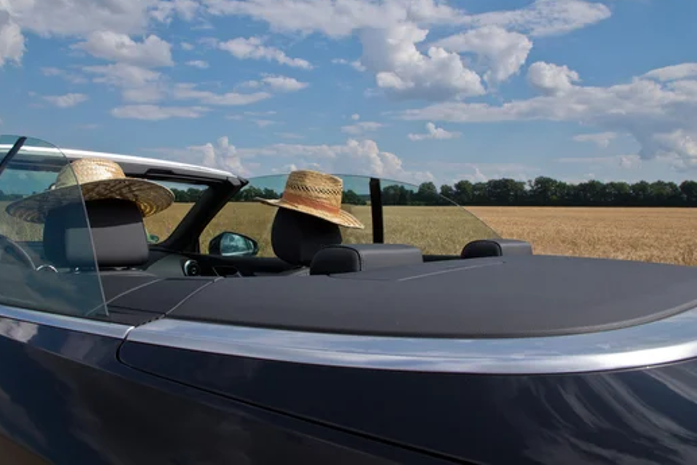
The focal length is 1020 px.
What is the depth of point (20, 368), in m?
2.19
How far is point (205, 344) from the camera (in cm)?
198.3
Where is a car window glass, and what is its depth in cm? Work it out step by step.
Location: (27, 241)
Endpoints: (15, 305), (46, 144)
Apparent size = sqrt((46 - 15)**2 + (305 - 144)**2) = 164 px
Physical size ~ 41.9 cm
Distance = focal length * physical size / apparent size = 1020 * 41.9 / 164 = 260.6 cm
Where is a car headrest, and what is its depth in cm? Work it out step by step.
Location: (363, 258)
Endpoints: (312, 262), (421, 252)
Apparent size = sqrt((421 - 312)**2 + (262 - 252)**2) = 109 px
Physical size ~ 26.4 cm
Distance = focal length * physical size / apparent size = 1020 * 26.4 / 109 = 247.0 cm
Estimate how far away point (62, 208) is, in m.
2.56
